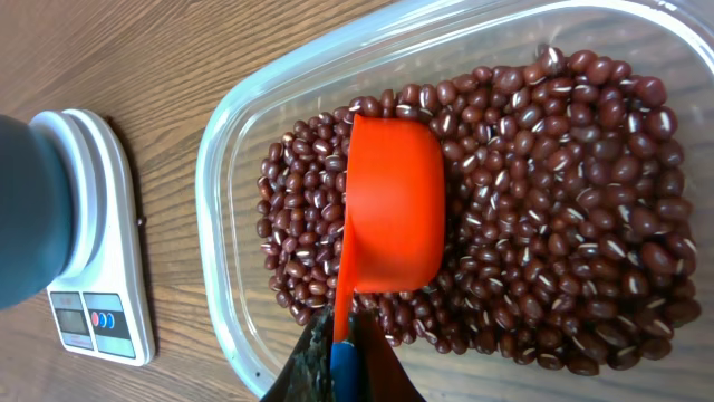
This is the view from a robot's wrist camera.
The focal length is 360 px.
Pixel column 357, row 140 lies at roughly 116 mm from the camera.
Between pixel column 309, row 299 and pixel column 357, row 140, the distance is 67 mm.
Relative to pixel column 578, row 347, pixel column 309, row 299 is further back by 43 mm.
Looking through the camera, pixel column 52, row 73 is about 382 mm away.
The estimated depth of pixel column 687, row 163 from the camera is 118 mm.
